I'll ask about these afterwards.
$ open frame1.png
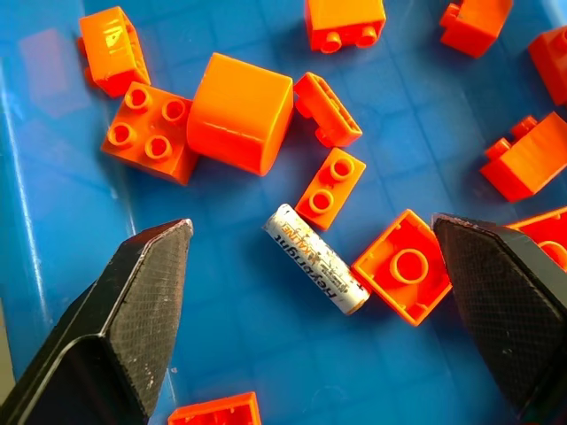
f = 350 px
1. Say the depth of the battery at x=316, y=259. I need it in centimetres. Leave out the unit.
12.6
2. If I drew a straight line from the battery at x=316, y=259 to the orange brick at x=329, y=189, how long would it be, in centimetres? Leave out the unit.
2.8
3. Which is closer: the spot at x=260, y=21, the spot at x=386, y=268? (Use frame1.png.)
spot at x=386, y=268
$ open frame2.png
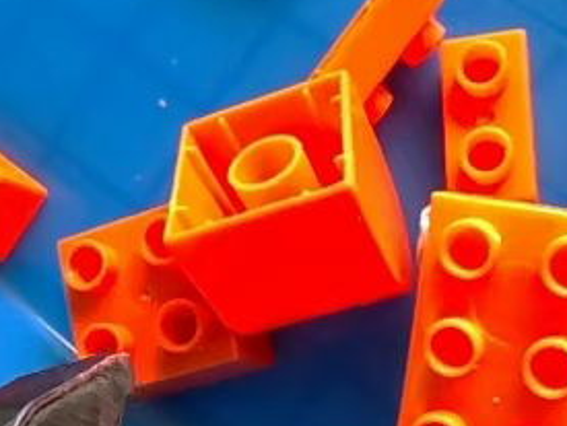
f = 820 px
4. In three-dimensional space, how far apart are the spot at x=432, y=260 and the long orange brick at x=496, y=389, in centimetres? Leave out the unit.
2.3
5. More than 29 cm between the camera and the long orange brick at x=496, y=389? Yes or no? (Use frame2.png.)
no
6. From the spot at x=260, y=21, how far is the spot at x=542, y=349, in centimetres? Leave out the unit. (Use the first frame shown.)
16.1
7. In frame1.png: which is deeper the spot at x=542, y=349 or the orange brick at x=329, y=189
orange brick at x=329, y=189
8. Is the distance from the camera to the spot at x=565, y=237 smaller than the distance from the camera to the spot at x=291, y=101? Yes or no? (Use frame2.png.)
yes
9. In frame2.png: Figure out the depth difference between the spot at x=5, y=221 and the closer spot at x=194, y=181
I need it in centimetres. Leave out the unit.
3.6
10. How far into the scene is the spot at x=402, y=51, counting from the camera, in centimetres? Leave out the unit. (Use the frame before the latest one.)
15.5
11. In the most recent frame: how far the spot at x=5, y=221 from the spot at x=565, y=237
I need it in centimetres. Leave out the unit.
11.7
